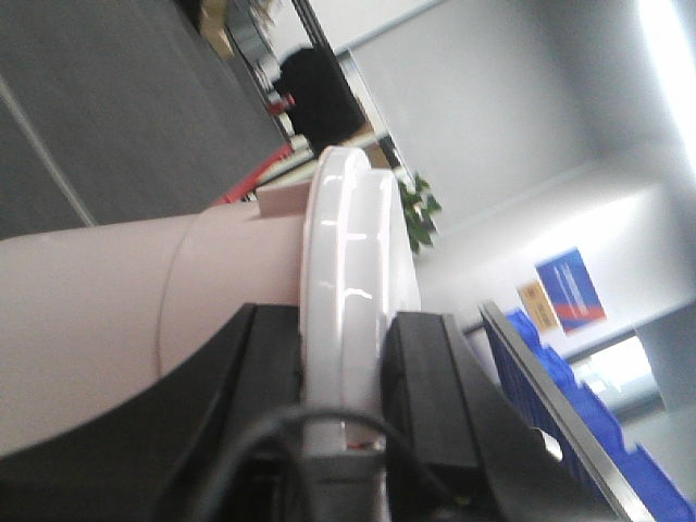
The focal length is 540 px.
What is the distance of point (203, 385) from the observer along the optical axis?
0.274 ft

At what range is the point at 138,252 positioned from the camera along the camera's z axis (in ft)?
0.532

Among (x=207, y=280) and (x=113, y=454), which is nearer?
(x=113, y=454)

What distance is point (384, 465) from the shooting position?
0.296 ft

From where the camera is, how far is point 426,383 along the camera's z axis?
3.55 inches

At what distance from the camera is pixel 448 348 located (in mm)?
101

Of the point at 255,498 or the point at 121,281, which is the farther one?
the point at 121,281

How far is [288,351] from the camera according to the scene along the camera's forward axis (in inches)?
3.80

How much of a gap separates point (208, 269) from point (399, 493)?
88 mm

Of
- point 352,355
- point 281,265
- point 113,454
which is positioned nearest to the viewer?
point 113,454

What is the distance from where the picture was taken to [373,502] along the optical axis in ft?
0.311

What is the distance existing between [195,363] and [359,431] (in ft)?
0.105

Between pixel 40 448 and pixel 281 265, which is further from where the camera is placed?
pixel 281 265

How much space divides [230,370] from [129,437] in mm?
22

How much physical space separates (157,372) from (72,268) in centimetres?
4.2

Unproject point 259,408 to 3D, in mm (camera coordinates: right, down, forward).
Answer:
(-12, 26, 83)

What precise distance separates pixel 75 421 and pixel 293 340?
8.9cm

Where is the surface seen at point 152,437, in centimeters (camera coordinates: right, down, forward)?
(-2.3, 2.6, 6.9)

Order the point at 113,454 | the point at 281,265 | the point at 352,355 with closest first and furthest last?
the point at 113,454
the point at 352,355
the point at 281,265

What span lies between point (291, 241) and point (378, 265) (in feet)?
0.138

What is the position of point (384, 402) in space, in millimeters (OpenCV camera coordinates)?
(9, 30, 98)

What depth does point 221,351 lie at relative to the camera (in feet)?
0.312

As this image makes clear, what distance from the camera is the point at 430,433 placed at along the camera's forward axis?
0.078 meters
